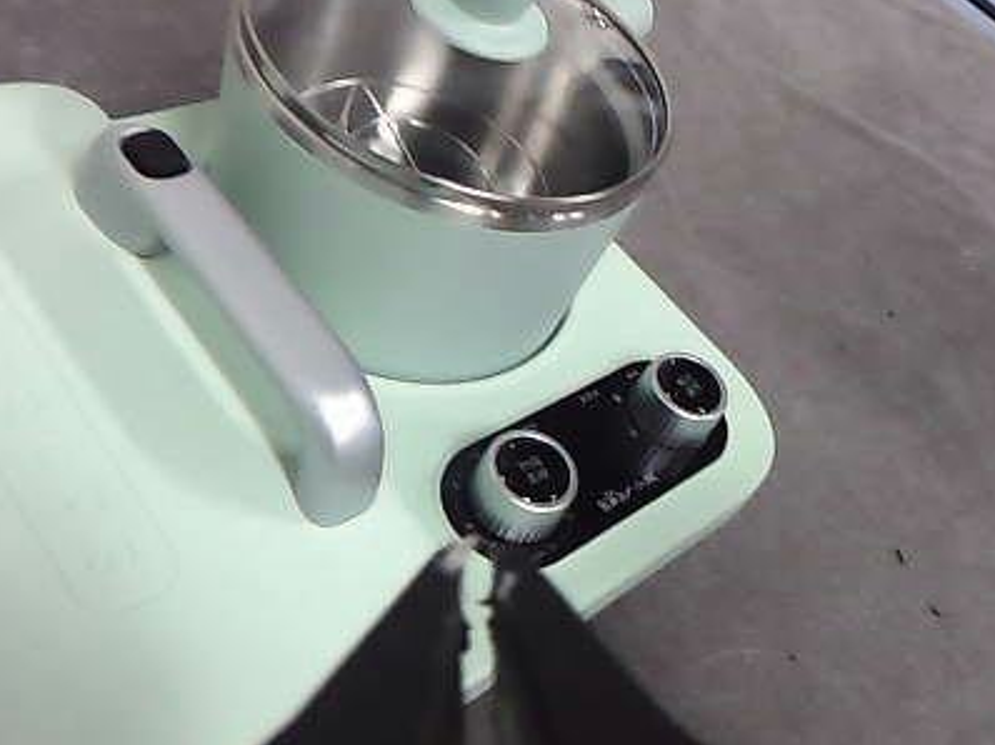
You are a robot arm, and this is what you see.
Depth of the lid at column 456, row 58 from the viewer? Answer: From where the picture was taken, the lid at column 456, row 58 is about 40.8 cm away.
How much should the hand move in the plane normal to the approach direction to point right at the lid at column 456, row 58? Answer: Depth aside, aligning with the lid at column 456, row 58 needs a move of 0.9 cm to the left and 1.3 cm up.
